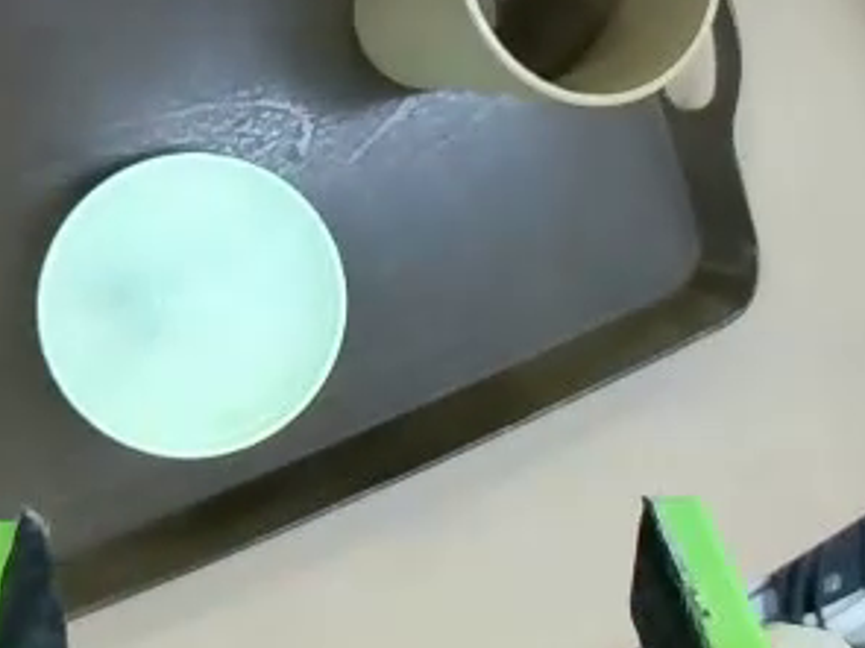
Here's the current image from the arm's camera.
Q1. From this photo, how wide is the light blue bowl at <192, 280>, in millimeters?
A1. 115 millimeters

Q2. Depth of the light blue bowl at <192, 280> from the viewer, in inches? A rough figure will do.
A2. 15 inches

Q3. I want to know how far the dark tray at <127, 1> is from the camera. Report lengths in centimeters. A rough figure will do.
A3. 42 centimeters

